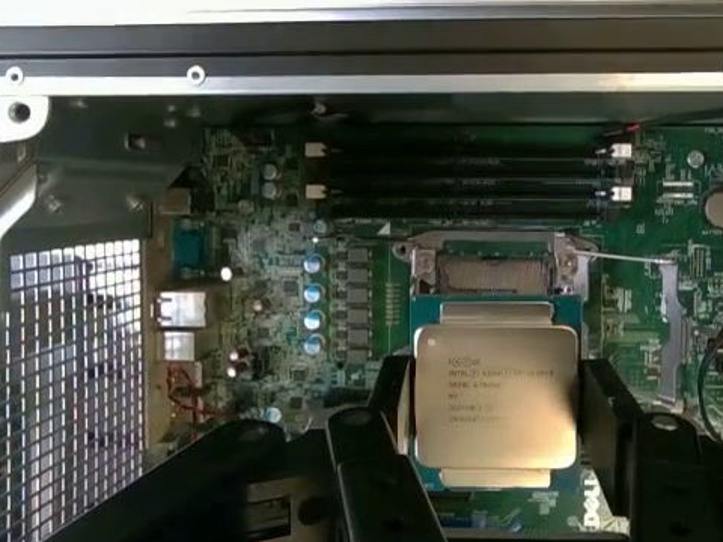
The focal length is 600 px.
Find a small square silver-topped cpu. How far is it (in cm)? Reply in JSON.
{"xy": [493, 386], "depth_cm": 14.3}
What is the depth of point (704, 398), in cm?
29.7
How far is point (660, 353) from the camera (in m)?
0.30
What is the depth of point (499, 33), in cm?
14.7
